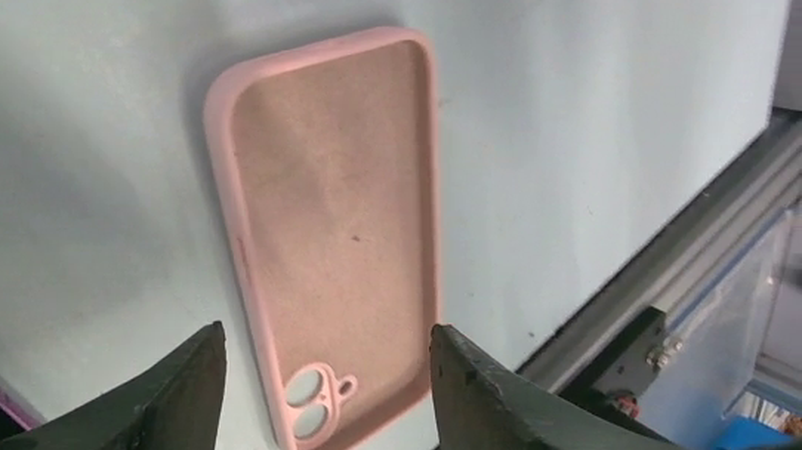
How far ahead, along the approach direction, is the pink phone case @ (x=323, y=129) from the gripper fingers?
6.4 centimetres

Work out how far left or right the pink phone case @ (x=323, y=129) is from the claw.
0.1 centimetres left

